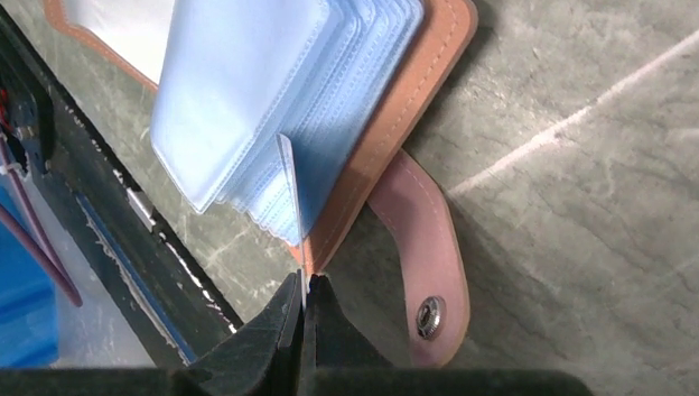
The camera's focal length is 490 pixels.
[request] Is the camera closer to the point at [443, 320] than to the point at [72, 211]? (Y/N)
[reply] Y
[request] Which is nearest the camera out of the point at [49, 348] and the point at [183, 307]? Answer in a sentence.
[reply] The point at [183, 307] is nearer the lens.
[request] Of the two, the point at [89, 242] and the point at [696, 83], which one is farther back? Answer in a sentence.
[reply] The farther one is the point at [89, 242].
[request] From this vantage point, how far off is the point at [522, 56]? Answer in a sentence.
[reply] That's 104mm.
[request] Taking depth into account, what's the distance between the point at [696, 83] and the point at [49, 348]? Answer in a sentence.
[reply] My estimate is 663mm.
